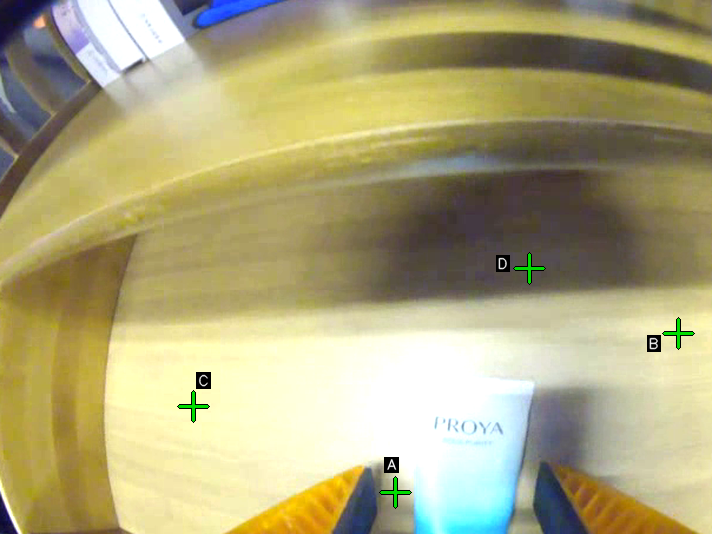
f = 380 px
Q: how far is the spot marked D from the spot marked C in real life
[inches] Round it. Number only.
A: 7
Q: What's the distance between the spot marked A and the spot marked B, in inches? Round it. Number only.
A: 6
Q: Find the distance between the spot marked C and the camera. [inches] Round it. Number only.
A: 7
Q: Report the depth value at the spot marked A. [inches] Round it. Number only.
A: 5
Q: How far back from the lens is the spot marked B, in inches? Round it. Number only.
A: 5
